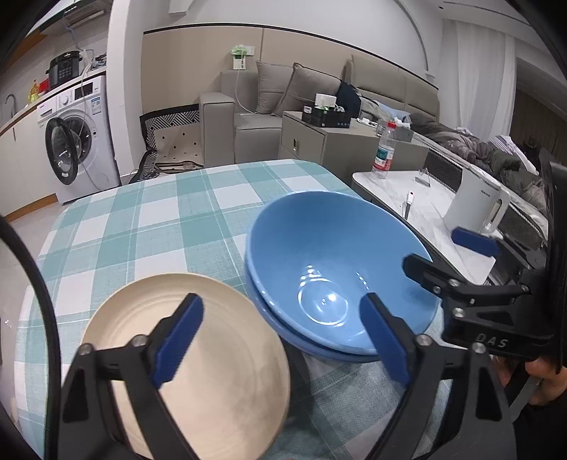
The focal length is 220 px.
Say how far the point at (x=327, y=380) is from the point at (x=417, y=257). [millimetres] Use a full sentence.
Measured point to point, the point at (x=327, y=380) and the point at (x=417, y=257) are 141 millimeters apart.
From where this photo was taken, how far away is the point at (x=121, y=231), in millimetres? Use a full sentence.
The distance from the camera to the point at (x=121, y=231) comes out to 299 millimeters.
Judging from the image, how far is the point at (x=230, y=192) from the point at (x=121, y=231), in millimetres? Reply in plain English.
Straight-line distance, the point at (x=230, y=192) to the point at (x=121, y=231): 221 millimeters.
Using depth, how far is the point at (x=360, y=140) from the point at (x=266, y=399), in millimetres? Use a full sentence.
Between the point at (x=360, y=140) and the point at (x=266, y=399), the distance is 875 millimeters.
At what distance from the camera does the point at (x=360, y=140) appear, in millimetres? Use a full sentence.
The camera is separated from the point at (x=360, y=140) by 769 millimeters.
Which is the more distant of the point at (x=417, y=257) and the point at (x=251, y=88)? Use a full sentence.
Out of the point at (x=417, y=257) and the point at (x=251, y=88), the one further from the camera is the point at (x=251, y=88).
